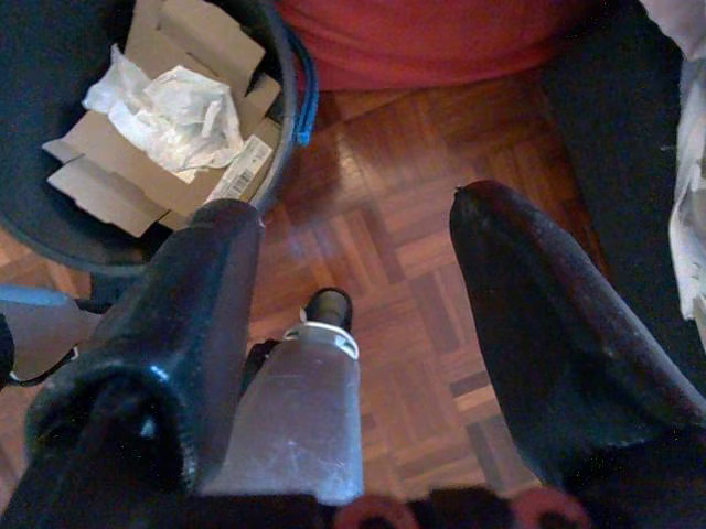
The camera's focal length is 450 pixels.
<question>Need depth of the surface at (677,212) from the camera. No need to be exact.</question>
<answer>Roughly 41 cm.</answer>
<question>What's the depth of the surface at (446,191) in this frame? No need to be exact.</question>
<answer>63 cm or so.</answer>
<question>What distance is the surface at (417,255) from the camera at? No need to be exact.</question>
<answer>About 64 cm.</answer>
<question>How much distance separates the camera from the surface at (475,153)? No need to be exact.</question>
<answer>Somewhere near 62 cm.</answer>
